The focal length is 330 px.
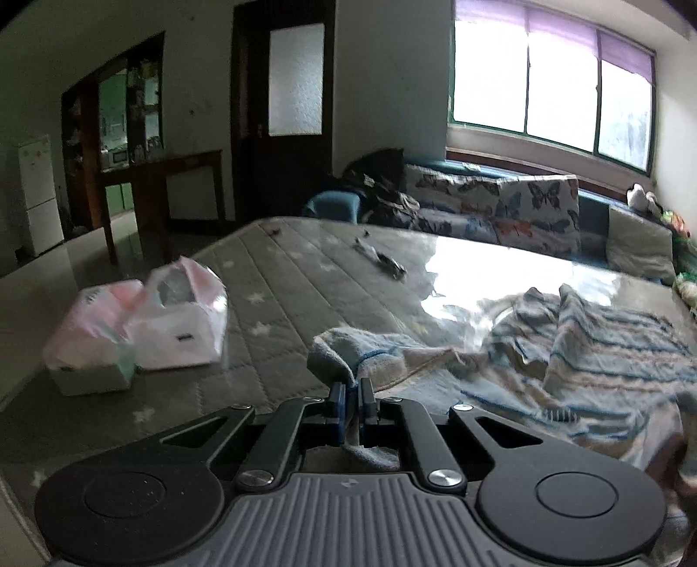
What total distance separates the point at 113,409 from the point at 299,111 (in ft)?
8.92

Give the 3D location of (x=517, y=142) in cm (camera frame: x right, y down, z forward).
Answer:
(136.3, -135.5, 217.6)

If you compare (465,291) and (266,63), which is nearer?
(465,291)

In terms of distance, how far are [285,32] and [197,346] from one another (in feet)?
9.36

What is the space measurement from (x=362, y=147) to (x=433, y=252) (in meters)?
1.79

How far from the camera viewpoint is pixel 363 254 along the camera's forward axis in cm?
52.0

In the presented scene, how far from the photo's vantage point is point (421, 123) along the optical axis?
1856mm

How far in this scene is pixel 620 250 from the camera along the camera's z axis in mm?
1532

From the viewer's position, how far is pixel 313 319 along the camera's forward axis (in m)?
0.35

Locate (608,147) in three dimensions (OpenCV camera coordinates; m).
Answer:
(2.312, -1.442, 1.960)

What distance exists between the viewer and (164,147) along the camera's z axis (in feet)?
7.76

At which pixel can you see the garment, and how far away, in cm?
(588, 345), 31.0 cm

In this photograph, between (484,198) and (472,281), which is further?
(484,198)

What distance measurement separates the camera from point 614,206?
1557mm

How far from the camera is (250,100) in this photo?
222.5cm

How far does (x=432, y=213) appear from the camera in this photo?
1734mm

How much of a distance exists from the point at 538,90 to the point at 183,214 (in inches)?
134.23

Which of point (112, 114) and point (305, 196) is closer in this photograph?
point (305, 196)
